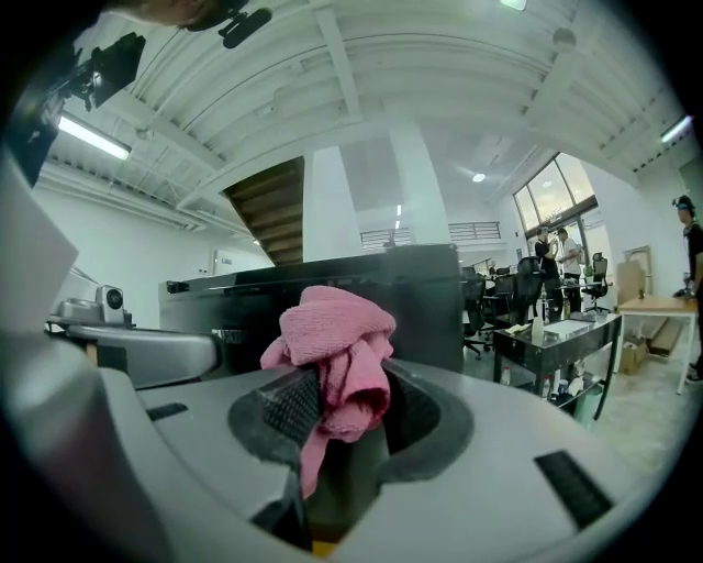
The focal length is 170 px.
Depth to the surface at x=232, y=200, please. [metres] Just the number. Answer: 2.03
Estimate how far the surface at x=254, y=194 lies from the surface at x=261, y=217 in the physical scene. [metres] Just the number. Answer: 0.40
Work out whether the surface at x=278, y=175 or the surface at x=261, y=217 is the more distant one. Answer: surface at x=261, y=217
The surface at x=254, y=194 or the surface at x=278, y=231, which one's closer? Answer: surface at x=254, y=194
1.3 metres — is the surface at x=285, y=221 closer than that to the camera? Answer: No.
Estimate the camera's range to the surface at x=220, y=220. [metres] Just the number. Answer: 2.45
